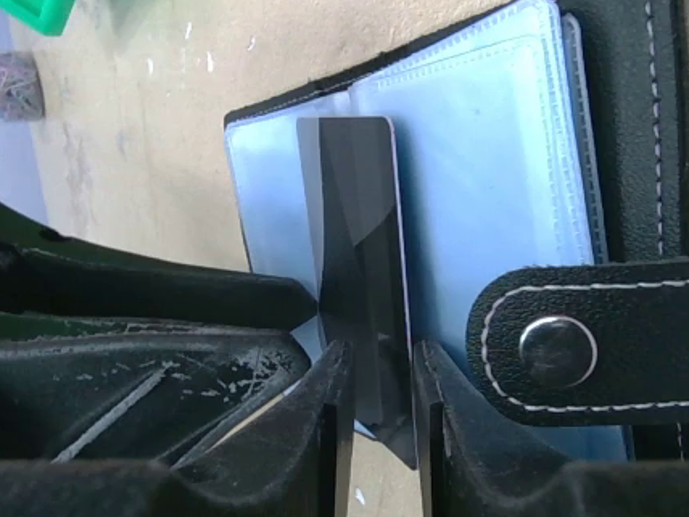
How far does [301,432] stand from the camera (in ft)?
0.291

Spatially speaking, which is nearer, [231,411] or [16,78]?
[231,411]

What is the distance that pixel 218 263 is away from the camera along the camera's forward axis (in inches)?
10.88

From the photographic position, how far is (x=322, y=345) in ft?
0.626

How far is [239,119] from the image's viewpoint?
0.210 metres

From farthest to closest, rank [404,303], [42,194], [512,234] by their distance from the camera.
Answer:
[42,194], [404,303], [512,234]

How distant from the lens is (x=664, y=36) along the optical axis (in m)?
0.089

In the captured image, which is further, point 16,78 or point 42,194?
point 42,194

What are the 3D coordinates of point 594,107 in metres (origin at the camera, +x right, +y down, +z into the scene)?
(0.039, -0.024, 0.098)

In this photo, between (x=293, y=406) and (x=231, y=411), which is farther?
(x=231, y=411)

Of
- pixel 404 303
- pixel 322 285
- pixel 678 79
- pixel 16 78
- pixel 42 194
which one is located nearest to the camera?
pixel 678 79

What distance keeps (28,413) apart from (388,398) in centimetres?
8.9

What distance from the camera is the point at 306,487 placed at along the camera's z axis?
2.82 inches

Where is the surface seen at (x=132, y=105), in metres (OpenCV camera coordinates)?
(-0.108, -0.078, 0.335)

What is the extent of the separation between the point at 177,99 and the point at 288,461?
228mm

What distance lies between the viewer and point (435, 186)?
0.129m

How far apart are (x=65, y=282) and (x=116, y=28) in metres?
0.192

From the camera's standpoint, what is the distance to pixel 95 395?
158mm

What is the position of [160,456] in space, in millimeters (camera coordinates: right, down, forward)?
(-47, 51, 163)

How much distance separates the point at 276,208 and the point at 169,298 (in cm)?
4.1

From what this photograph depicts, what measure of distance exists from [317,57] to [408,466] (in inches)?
4.46

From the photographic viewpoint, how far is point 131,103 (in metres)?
0.337

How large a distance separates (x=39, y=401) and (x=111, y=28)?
0.242 meters
